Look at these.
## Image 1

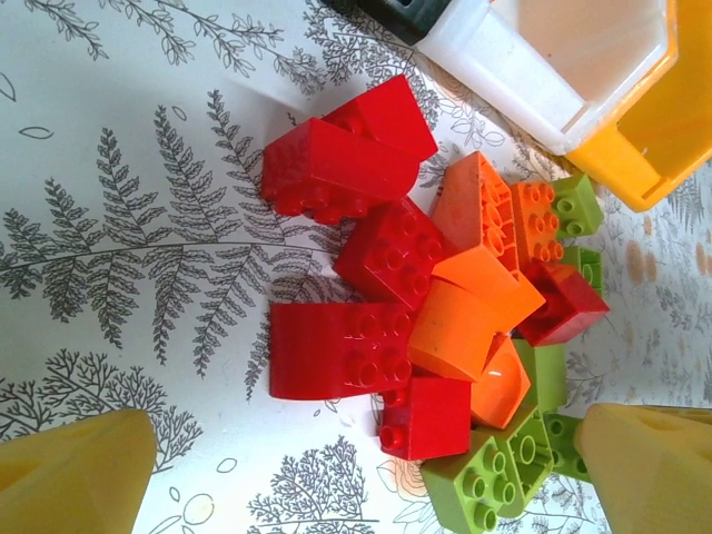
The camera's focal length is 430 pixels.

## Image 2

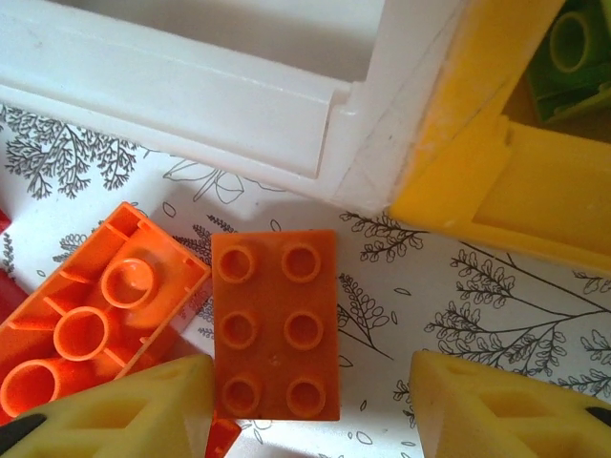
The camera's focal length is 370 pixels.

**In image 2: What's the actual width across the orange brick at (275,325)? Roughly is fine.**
about 0.03 metres

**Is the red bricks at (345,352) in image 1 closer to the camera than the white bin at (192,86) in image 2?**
no

